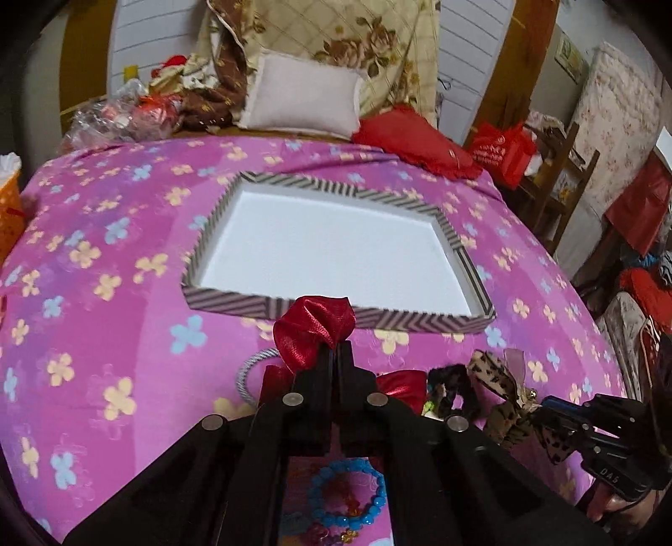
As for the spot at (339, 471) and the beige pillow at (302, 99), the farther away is the beige pillow at (302, 99).
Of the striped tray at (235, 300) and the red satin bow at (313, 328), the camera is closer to the red satin bow.
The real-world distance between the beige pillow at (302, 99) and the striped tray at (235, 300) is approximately 784 millimeters.
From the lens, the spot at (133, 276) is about 221 millimeters away.
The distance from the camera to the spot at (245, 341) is 213 millimeters.
